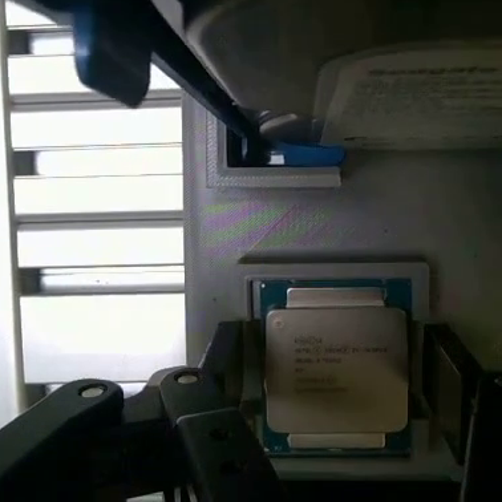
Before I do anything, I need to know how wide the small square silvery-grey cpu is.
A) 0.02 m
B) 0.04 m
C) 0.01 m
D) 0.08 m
B

